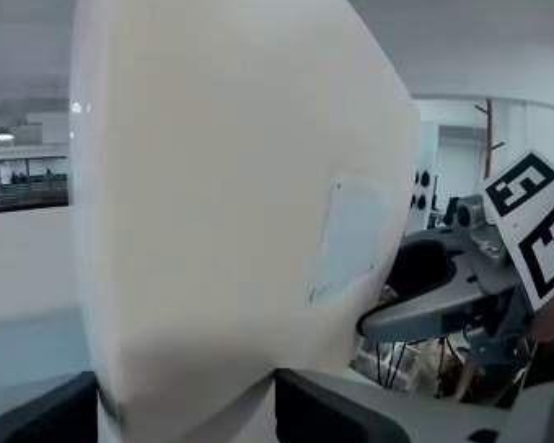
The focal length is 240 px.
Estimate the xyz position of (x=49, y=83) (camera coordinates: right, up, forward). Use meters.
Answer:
(-4.229, 3.073, 3.240)

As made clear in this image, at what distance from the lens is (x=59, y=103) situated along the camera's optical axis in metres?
3.97

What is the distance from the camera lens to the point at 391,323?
17.5 cm

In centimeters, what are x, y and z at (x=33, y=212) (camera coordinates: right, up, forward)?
(-47.2, 3.4, 32.8)

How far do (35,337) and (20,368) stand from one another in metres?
0.09

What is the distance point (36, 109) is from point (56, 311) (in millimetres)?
6420

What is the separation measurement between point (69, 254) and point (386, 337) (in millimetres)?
571

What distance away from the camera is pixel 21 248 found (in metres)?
0.31

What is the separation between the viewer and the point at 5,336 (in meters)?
0.24

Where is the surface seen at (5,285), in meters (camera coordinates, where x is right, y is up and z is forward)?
(-0.538, -0.124, 0.283)

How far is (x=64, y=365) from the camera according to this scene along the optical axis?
244 millimetres

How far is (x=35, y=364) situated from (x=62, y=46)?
491.8 cm

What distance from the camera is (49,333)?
0.30 m

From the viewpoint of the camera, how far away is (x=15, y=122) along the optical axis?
3.38m

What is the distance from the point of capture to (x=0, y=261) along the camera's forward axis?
27.5 cm

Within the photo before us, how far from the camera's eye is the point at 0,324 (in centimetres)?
25.5

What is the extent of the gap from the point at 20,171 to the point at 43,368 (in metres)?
7.42
